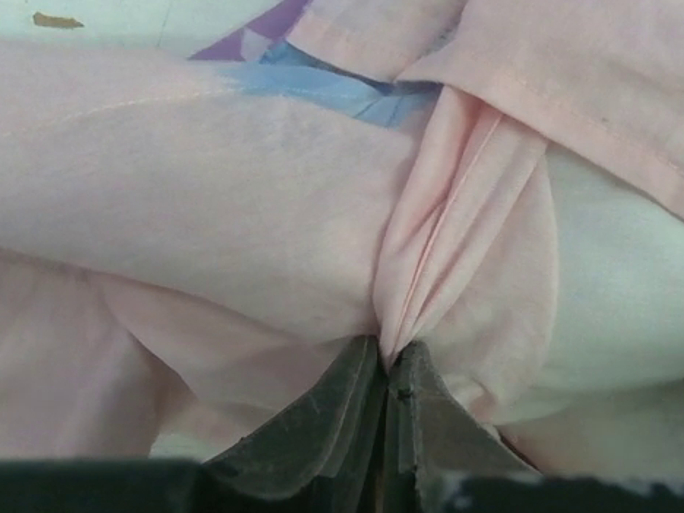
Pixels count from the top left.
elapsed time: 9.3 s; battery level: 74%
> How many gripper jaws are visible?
Two jaws.
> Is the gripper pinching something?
Yes, it is.
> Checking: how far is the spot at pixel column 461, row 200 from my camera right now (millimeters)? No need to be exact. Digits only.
134
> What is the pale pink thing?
It is a piece of thin, wrinkled cloth.
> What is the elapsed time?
9.3 s
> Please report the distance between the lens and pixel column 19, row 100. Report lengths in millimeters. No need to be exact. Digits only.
161
